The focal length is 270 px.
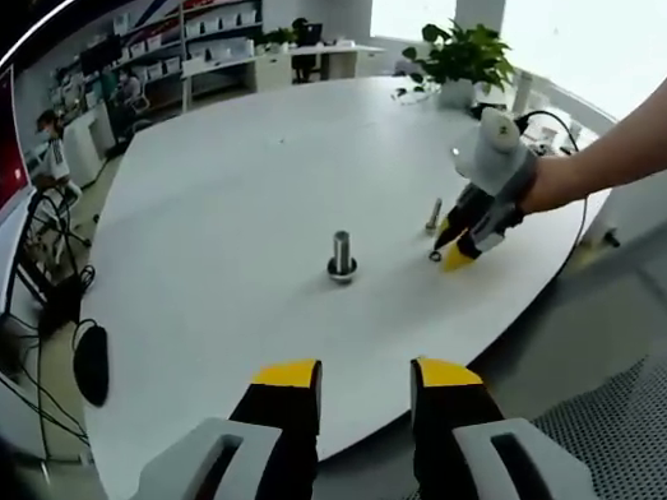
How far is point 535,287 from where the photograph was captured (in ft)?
1.004

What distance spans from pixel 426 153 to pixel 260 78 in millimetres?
2679

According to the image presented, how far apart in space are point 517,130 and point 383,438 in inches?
12.25

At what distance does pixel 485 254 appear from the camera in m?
0.354

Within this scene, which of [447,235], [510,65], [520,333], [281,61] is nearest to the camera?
[520,333]

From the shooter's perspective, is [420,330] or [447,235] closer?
[420,330]

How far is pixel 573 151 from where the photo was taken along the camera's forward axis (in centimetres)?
67.6

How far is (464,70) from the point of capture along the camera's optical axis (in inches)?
27.61

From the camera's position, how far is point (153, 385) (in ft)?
0.771

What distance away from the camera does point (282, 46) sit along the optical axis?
255.3 centimetres

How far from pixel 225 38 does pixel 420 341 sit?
555.5 centimetres

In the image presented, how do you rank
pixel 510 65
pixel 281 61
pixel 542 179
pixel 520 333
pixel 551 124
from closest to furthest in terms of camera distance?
pixel 542 179 → pixel 520 333 → pixel 510 65 → pixel 551 124 → pixel 281 61

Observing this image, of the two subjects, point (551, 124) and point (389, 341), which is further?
point (551, 124)

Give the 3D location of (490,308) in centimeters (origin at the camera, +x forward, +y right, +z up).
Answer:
(29.4, 19.5, -7.6)

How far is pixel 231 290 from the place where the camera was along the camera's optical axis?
1.080 feet

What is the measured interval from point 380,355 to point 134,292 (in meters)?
0.358

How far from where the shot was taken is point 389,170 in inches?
20.14

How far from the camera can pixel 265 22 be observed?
140.48 inches

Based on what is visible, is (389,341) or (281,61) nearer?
(389,341)

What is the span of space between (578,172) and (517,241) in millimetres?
204

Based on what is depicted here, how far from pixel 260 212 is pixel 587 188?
1.499ft

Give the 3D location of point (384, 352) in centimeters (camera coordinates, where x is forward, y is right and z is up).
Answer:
(26.8, 5.2, -10.9)

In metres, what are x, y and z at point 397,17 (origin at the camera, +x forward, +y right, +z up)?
(2.683, 0.794, 3.292)
